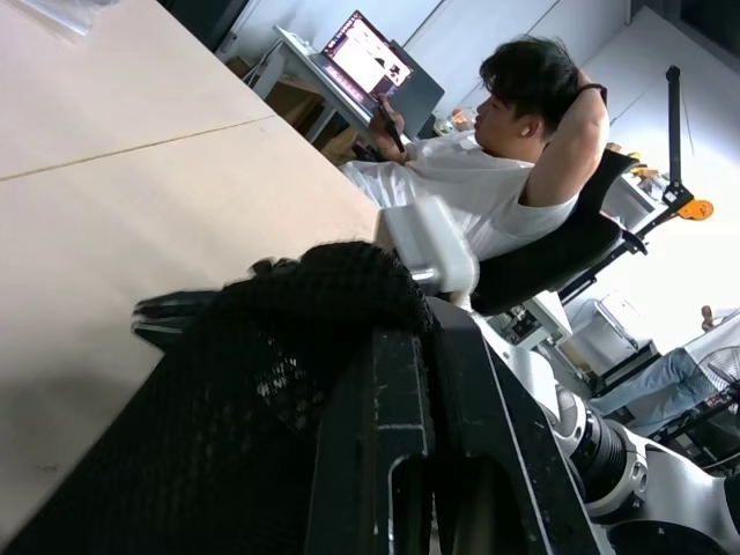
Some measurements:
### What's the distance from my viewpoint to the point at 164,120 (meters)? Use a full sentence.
The camera sees the point at 164,120 at a depth of 0.39 m.

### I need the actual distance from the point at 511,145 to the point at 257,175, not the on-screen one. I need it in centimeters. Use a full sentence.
Measured point to point, the point at 511,145 and the point at 257,175 are 66 cm apart.

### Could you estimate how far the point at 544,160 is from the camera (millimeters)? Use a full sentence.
Seen from the camera, the point at 544,160 lies at a depth of 887 mm.

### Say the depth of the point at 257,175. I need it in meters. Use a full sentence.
The camera sees the point at 257,175 at a depth of 0.45 m.

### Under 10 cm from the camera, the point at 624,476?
no

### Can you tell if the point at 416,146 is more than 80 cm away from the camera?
yes

